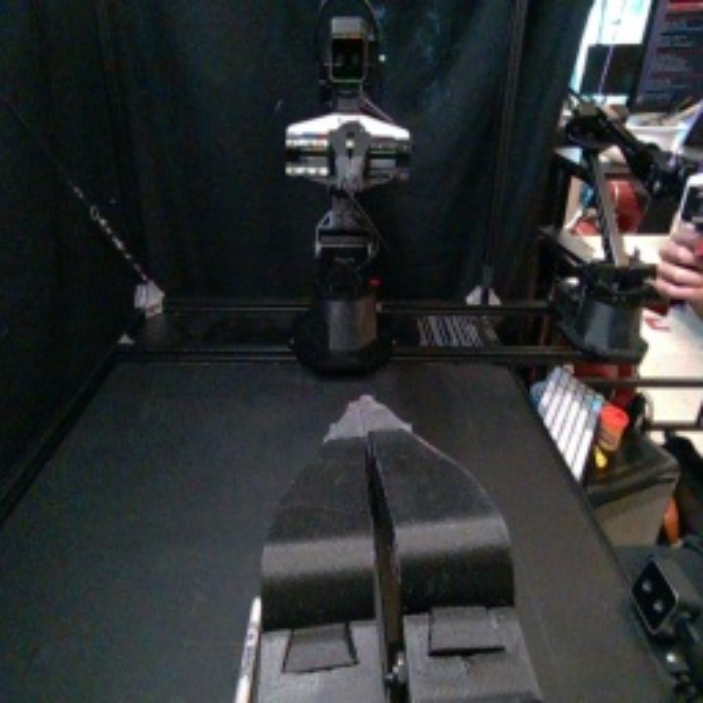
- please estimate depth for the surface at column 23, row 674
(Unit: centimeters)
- Roughly 43.5 cm
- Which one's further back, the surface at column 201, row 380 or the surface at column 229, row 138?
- The surface at column 229, row 138
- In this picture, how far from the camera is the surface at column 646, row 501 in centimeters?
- Roughly 94.2 cm
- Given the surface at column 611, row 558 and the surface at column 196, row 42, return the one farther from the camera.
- The surface at column 196, row 42
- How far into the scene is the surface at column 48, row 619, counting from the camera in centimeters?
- Roughly 47.7 cm
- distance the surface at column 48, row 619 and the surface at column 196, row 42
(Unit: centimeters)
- Roughly 88.6 cm
